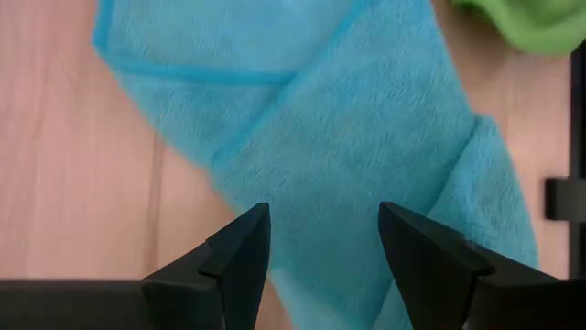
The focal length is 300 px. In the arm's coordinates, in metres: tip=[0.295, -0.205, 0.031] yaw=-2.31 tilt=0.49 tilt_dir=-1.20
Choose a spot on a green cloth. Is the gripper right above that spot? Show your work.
Green cloth: pixel (540, 24)
Where the gripper would land: (300, 214)
Error right in the image ≈ 0.110 m
Error up in the image ≈ 0.090 m
Image right, in the arm's axes = (cos(yaw), sin(yaw)) = (cos(-2.31), sin(-2.31)) = (-0.674, -0.739)
Image up, in the arm's axes = (-sin(yaw), cos(yaw)) = (0.739, -0.674)
Move = error right × image right + error up × image up = 0.110 × (-0.674, -0.739) + 0.090 × (0.739, -0.674) = (-0.008, -0.142) m
New position = tip + move = (0.295, -0.205) + (-0.008, -0.142) = (0.287, -0.347) m
Distance to move = √((-0.008)² + (-0.142)²) = 0.142 m
Lined up (within 0.02 m)? 0.142 ≥ 0.02, so no
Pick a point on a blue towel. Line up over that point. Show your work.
Blue towel: pixel (299, 91)
Where the gripper would land: (300, 214)
Error right in the image ≈ -0.001 m
Error up in the image ≈ 0.059 m
Image right, in the arm's axes = (cos(yaw), sin(yaw)) = (cos(-2.31), sin(-2.31)) = (-0.674, -0.739)
Image up, in the arm's axes = (-sin(yaw), cos(yaw)) = (0.739, -0.674)
Move = error right × image right + error up × image up = -0.001 × (-0.674, -0.739) + 0.059 × (0.739, -0.674) = (0.044, -0.039) m
New position = tip + move = (0.295, -0.205) + (0.044, -0.039) = (0.339, -0.244) m
Distance to move = √(0.044² + (-0.039)²) = 0.059 m
Lined up already (within 0.02 m)? 0.059 ≥ 0.02, so no
